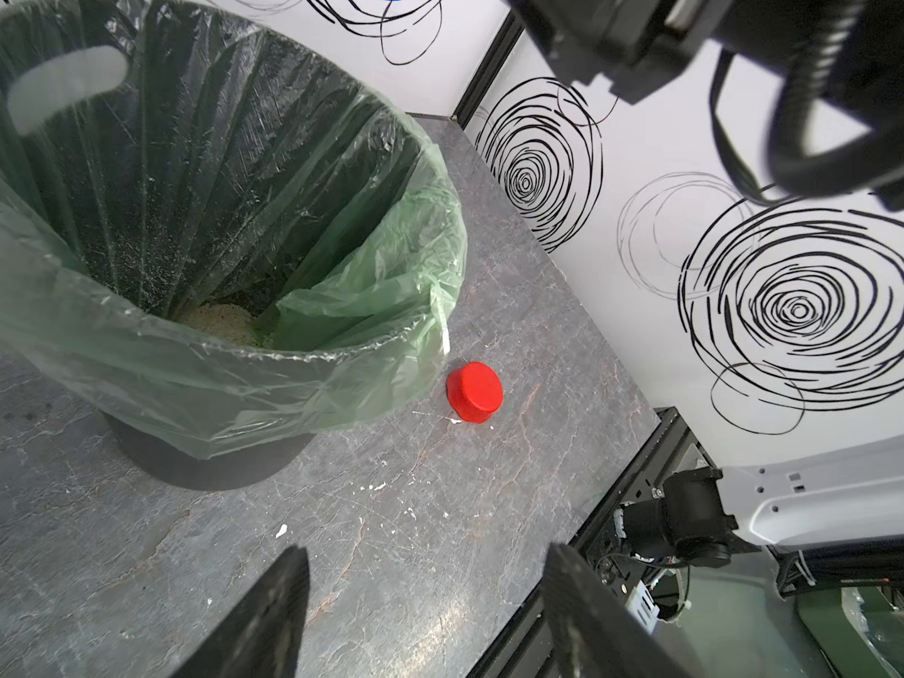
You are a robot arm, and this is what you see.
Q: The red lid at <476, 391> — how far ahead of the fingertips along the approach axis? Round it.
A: 33 cm
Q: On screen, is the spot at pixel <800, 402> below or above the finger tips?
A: above
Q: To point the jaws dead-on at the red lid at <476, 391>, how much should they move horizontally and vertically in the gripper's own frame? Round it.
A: 6 cm right, 17 cm down
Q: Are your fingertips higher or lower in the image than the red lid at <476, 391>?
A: lower
